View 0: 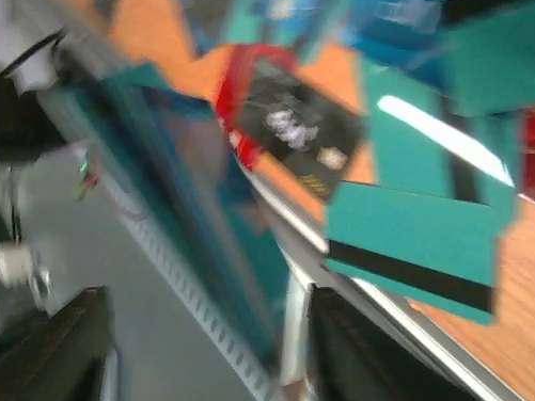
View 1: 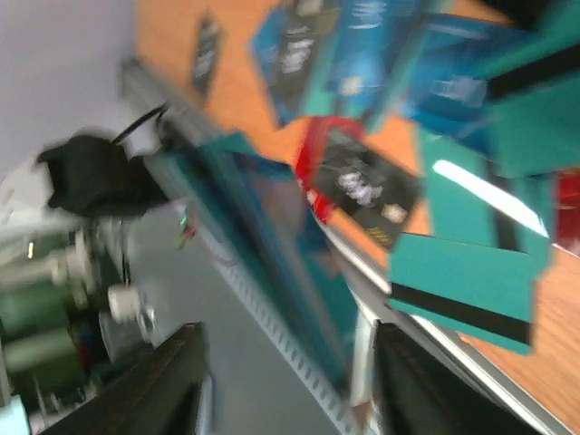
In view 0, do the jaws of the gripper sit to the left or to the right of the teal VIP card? left
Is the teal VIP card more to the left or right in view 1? right
